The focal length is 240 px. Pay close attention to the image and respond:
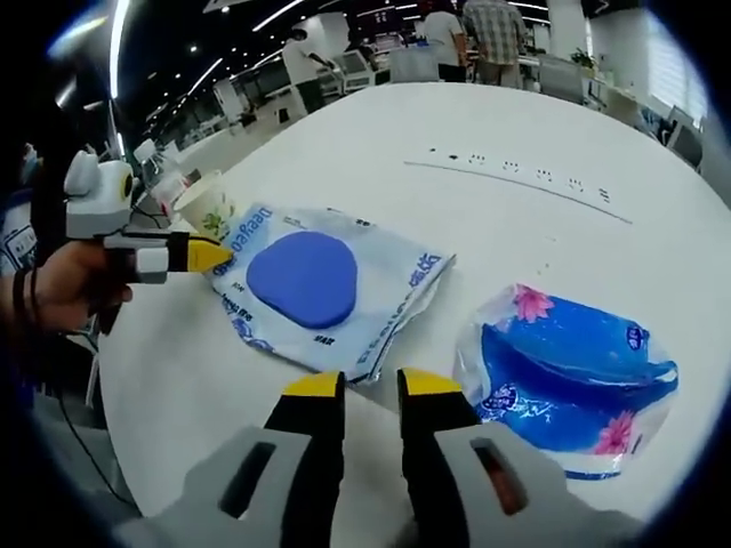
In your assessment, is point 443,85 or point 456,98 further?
point 443,85

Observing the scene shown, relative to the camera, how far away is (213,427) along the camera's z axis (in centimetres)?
12.5

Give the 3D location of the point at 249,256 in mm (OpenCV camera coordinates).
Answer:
(-117, -13, 214)

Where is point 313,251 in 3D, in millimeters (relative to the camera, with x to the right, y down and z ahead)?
(-45, -14, 190)

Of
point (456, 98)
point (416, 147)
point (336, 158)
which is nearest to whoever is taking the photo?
point (416, 147)

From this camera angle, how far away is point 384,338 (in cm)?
13.1

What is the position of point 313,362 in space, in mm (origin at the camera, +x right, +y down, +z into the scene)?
(-34, 57, 136)

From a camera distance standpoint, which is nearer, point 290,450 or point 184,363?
point 290,450

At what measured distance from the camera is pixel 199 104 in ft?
10.864

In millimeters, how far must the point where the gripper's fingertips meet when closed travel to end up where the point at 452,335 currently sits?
43

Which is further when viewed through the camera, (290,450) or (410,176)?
(410,176)

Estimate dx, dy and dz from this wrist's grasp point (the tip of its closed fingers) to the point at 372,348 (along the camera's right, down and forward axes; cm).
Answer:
(-1.0, -1.1, 0.3)

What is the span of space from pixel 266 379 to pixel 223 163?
6.378ft

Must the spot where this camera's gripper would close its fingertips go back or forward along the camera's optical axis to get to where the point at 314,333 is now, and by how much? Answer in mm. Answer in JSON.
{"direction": "forward", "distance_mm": 25}

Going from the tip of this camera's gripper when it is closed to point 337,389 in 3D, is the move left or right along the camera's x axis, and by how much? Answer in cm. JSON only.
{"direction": "left", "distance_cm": 2.5}

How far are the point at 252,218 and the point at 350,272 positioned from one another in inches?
5.38

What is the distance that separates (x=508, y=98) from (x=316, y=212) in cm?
57.8

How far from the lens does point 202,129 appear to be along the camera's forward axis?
3677mm

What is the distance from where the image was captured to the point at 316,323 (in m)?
0.153

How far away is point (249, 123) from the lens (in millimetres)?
4189

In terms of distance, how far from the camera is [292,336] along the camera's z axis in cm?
15.4

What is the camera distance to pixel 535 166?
0.220 metres

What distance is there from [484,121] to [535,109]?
205mm

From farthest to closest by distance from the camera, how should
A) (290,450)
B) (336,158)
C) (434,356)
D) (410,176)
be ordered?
(336,158), (410,176), (434,356), (290,450)

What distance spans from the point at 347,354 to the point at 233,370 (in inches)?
3.91

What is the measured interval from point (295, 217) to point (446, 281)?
0.153 meters

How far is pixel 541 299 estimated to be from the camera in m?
0.126
